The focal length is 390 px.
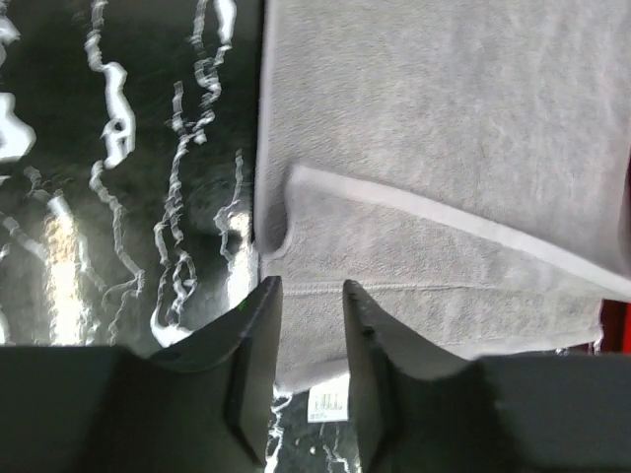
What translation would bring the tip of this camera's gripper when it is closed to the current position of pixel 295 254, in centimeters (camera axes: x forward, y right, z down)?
(9.9, -1.2, -1.0)

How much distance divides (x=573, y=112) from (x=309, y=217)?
0.875ft

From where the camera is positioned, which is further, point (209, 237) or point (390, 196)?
point (390, 196)

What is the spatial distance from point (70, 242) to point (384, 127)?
0.203 metres

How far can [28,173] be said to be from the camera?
0.189m

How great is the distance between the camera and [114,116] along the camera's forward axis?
201 millimetres

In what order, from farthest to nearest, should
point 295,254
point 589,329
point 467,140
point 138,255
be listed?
point 589,329 → point 467,140 → point 295,254 → point 138,255

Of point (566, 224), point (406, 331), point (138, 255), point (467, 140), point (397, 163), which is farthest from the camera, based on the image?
point (566, 224)

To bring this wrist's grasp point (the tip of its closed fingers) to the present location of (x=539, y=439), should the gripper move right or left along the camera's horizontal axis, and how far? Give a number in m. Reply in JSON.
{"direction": "right", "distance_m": 0.020}

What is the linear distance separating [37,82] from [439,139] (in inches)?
9.72

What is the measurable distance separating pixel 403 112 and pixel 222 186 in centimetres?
13.7

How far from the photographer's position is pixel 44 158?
0.626 feet

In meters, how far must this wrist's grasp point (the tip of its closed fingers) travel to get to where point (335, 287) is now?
0.115

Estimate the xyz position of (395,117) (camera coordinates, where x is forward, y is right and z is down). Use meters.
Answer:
(0.267, 0.055, -0.085)

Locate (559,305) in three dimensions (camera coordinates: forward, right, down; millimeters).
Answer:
(357, 228, 62)

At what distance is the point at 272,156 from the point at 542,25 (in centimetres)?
25.7

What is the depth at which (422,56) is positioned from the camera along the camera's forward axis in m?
0.270

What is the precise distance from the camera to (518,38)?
0.993 feet

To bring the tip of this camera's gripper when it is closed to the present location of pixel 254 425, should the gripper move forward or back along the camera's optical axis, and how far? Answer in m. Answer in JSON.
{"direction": "back", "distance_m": 0.066}

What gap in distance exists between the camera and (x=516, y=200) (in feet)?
1.052

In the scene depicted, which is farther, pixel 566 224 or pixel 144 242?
pixel 566 224

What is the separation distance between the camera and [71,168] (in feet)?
0.642

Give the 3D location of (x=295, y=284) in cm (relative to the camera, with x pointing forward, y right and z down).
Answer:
(25.1, -1.4, 2.9)

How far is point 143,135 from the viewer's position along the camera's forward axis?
207mm

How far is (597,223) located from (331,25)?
1.028ft

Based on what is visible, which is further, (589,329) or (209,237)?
(589,329)

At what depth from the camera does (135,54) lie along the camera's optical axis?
20.1 centimetres
